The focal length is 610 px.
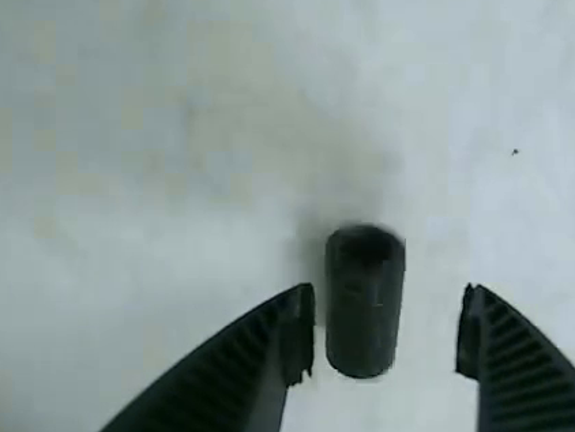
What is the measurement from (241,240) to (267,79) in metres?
0.042

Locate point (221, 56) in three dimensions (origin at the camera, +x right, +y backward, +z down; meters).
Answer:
(-0.015, -0.144, -0.037)

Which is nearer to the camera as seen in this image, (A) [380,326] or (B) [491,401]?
(B) [491,401]

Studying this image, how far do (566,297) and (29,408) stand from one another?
6.07 inches

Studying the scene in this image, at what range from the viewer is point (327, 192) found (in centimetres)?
15.5

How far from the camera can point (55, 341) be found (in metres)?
0.176

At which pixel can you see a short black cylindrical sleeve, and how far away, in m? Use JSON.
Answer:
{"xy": [364, 286], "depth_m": 0.141}

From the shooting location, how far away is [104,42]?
145mm

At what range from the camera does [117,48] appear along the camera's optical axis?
0.145 metres

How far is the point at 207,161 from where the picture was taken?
0.505 feet

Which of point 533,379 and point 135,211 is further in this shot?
point 135,211

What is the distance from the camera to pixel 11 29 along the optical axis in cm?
14.5

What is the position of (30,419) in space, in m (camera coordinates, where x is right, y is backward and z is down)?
(-0.073, -0.187, 0.059)

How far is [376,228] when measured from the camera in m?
0.153

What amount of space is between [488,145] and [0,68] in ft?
0.378

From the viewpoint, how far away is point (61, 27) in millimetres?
144
